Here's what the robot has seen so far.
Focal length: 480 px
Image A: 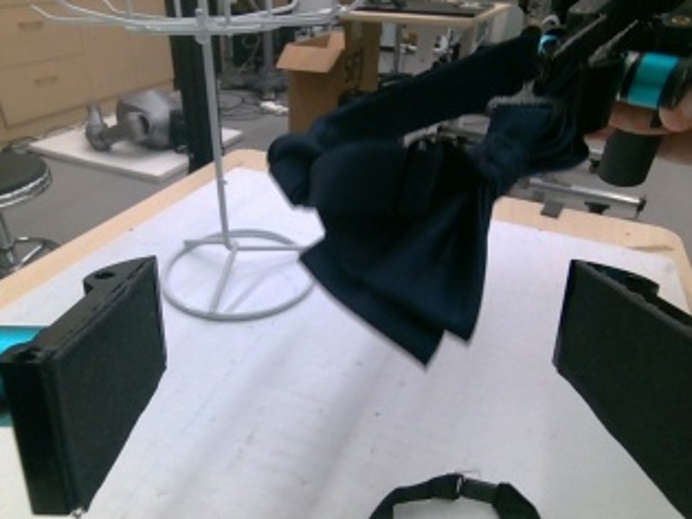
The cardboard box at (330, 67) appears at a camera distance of 2084 mm.
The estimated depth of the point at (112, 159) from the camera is 2152 mm.
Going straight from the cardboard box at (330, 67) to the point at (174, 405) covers 2023 mm.
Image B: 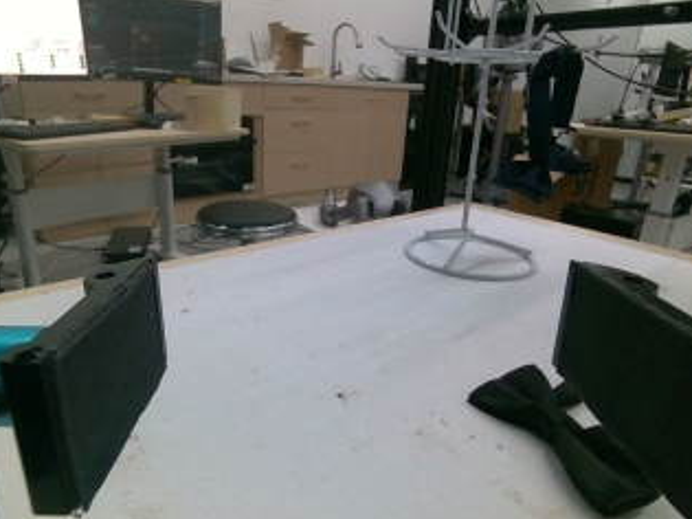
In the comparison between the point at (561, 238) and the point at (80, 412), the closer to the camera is the point at (80, 412).
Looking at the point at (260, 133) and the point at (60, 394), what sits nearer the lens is the point at (60, 394).
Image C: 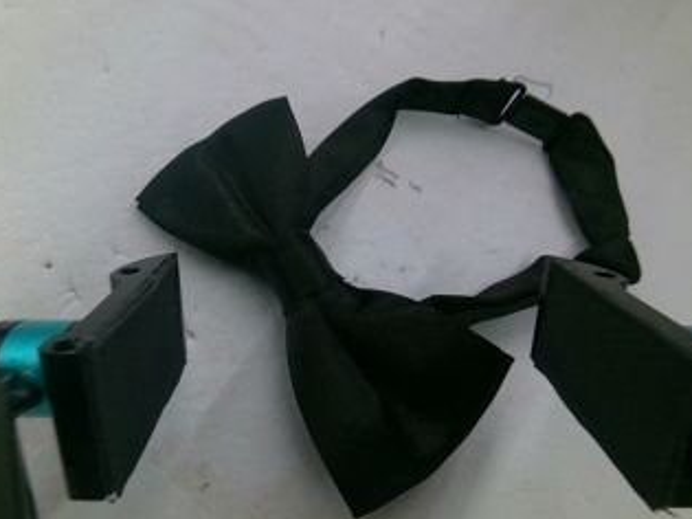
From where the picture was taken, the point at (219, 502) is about 103 mm away.
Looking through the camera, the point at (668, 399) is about 68 mm away.
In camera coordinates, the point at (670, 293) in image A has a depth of 435 mm.
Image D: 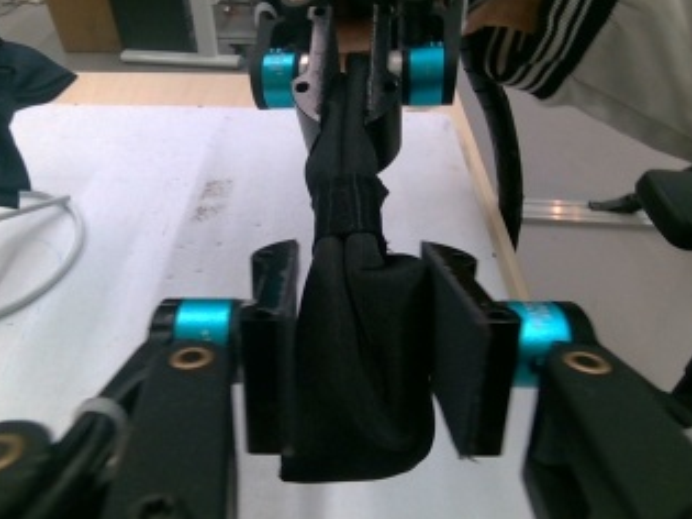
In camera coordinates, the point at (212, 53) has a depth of 1855 mm.
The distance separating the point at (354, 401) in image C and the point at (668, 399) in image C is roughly 47 mm.
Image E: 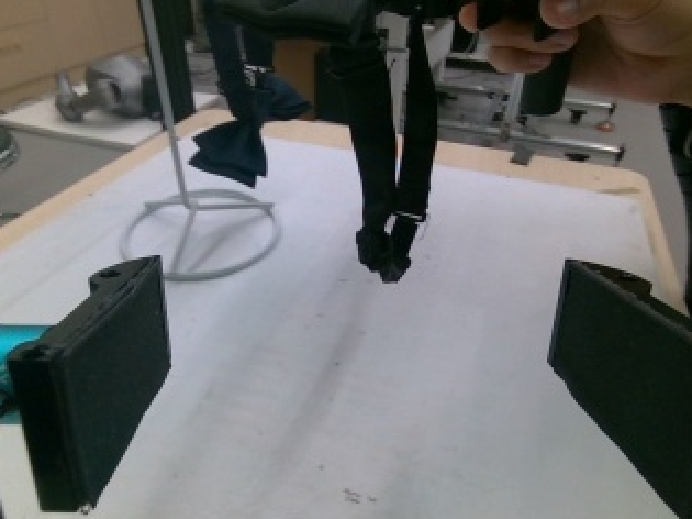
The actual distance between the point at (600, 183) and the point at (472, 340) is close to 310 mm.
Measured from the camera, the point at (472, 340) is 320 mm away.
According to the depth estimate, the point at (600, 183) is 527 mm from the camera.
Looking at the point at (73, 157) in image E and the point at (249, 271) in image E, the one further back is the point at (73, 157) in image E.
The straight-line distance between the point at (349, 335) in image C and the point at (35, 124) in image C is 104 mm.
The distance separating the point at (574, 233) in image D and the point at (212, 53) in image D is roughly 1482 mm.
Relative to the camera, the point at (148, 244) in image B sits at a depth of 2175 mm.
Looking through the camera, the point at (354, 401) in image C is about 88 mm away.
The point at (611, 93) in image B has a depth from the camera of 3639 mm.
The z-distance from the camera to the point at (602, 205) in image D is 1240 mm.
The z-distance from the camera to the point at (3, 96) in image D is 238 mm.
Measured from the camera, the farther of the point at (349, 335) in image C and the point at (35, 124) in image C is the point at (35, 124) in image C.
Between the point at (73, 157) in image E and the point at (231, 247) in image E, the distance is 1920 mm.
